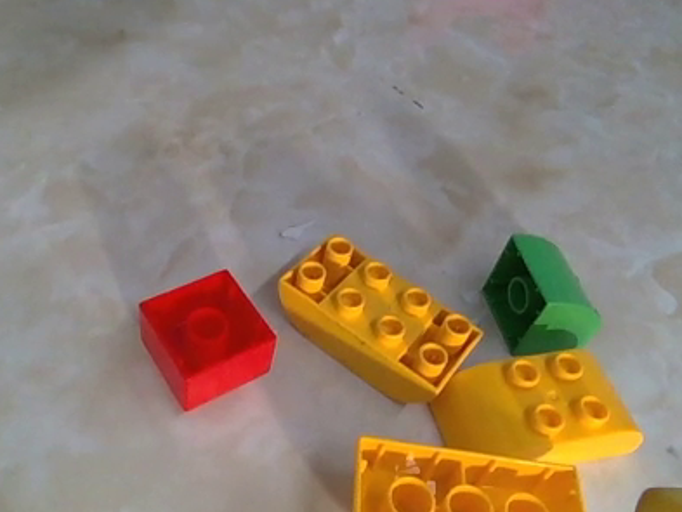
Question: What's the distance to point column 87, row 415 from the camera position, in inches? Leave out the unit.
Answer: 8.0

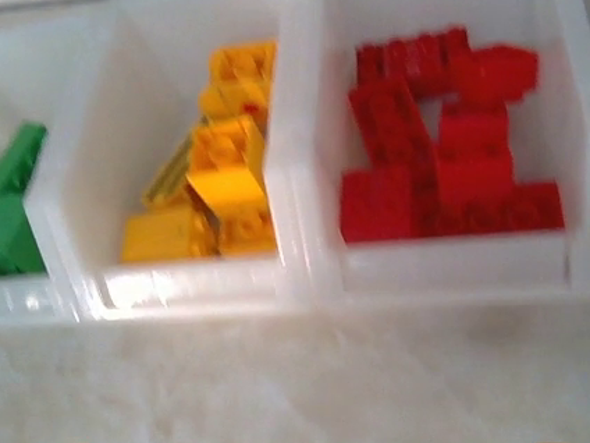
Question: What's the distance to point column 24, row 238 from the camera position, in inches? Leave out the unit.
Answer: 11.4

